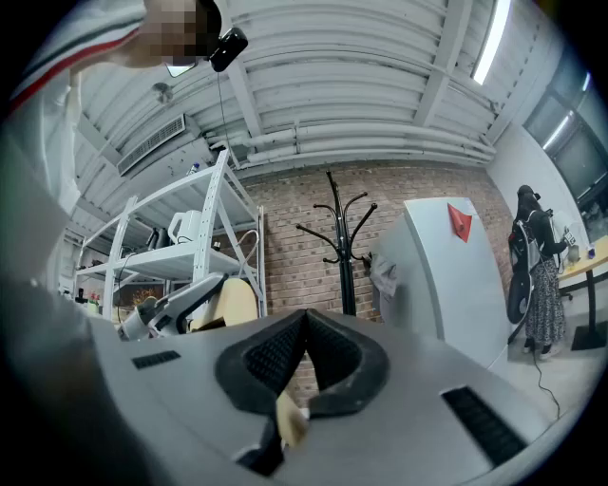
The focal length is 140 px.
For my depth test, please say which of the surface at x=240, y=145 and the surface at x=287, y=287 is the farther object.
surface at x=240, y=145
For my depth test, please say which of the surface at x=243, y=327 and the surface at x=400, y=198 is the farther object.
surface at x=400, y=198
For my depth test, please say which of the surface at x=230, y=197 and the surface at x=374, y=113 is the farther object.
surface at x=374, y=113
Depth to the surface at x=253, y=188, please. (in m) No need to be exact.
1.45
